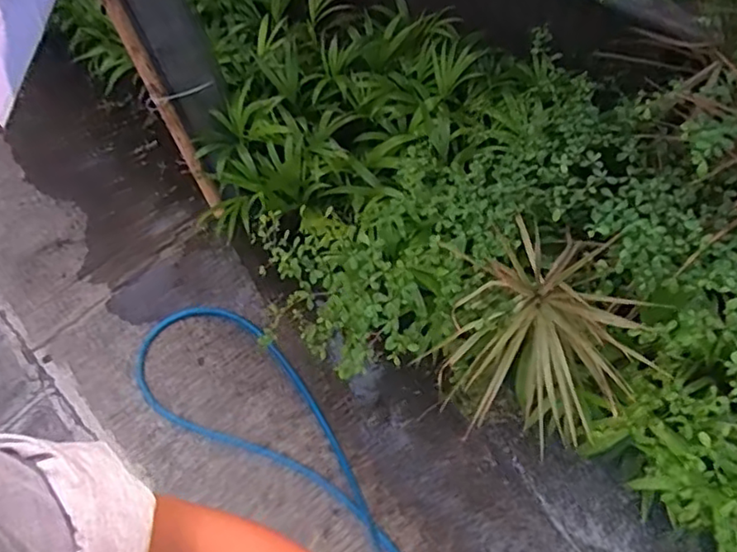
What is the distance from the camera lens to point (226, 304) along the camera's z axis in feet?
5.668

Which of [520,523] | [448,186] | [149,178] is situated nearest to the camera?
[448,186]

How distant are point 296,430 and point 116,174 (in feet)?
3.473

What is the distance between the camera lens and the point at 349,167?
1.534 metres

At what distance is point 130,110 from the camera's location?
2076 millimetres

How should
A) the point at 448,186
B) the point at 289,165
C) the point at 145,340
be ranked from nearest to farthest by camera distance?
1. the point at 448,186
2. the point at 289,165
3. the point at 145,340

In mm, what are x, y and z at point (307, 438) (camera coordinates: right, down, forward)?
(-150, 407, 1545)

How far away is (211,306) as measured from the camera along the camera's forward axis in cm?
173.0

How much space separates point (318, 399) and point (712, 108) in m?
1.092

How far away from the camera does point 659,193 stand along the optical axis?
1085mm

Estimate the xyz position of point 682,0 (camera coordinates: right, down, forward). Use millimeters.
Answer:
(562, -493, 1071)

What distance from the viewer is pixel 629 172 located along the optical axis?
116.2 cm

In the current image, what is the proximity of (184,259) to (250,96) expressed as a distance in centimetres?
52.4

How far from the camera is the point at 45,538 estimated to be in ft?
0.999

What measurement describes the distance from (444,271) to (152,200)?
3.974 feet

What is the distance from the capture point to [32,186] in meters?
2.002

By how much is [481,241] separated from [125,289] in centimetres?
114.4

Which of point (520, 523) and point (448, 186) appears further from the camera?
point (520, 523)

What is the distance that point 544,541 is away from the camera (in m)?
1.320

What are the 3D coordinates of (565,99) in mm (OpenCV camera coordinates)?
(394, -353, 1209)

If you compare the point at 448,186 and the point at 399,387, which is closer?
the point at 448,186

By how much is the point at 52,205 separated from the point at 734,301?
1.890 metres

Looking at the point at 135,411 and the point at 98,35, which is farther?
the point at 98,35
